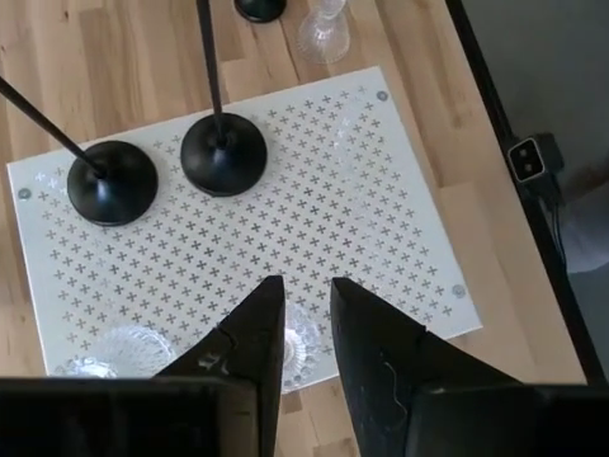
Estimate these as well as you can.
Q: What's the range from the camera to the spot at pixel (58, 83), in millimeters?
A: The spot at pixel (58, 83) sits about 488 mm away.
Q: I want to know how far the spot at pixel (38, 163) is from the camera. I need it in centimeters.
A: Its depth is about 31.3 cm.
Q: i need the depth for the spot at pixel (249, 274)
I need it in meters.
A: About 0.314 m from the camera.
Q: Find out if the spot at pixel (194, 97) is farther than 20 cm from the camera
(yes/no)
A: yes
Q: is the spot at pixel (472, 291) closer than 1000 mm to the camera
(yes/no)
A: yes
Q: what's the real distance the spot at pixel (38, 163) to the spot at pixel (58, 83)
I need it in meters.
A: My estimate is 0.236 m.
